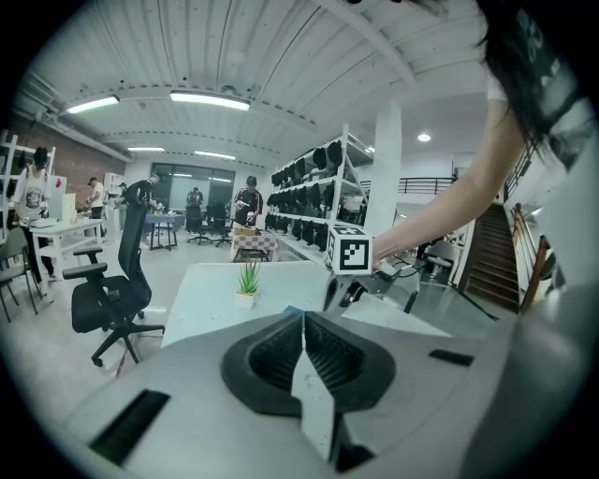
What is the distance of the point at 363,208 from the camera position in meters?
1.562

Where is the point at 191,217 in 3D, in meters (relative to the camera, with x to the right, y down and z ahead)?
(-2.875, -0.584, 3.146)

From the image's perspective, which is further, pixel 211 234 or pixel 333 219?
pixel 211 234

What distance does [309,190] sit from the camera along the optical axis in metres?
1.511

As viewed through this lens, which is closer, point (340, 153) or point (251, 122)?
point (340, 153)

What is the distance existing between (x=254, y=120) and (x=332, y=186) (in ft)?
8.436

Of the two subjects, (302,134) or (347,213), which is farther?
(302,134)

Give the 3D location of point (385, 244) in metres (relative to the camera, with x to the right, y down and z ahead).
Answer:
(0.149, 0.009, 0.227)

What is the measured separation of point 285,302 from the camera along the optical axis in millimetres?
399

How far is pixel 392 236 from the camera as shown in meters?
0.218

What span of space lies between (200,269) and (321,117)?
295.7 cm

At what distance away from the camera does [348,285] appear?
0.785ft

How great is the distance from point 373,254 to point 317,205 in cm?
134.0

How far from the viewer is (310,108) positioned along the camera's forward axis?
1.905 metres

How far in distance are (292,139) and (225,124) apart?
1618 mm

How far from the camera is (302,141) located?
120.78 inches

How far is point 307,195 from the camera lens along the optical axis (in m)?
1.540
